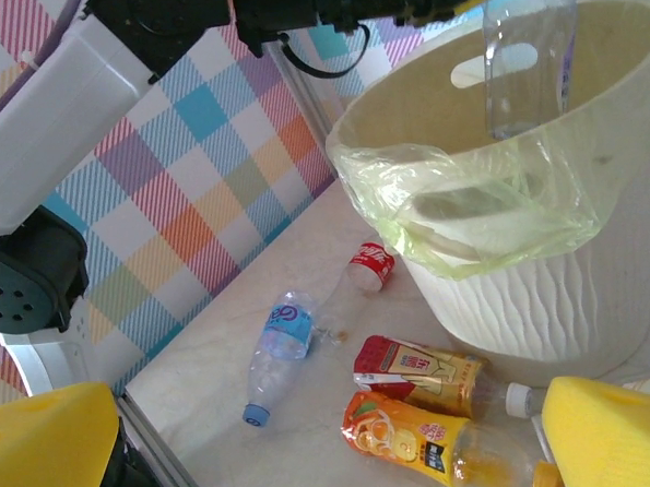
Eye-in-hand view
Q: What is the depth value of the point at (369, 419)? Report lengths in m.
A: 0.435 m.
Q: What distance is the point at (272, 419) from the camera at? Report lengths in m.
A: 0.568 m.
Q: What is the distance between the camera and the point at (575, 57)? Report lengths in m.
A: 0.410 m.
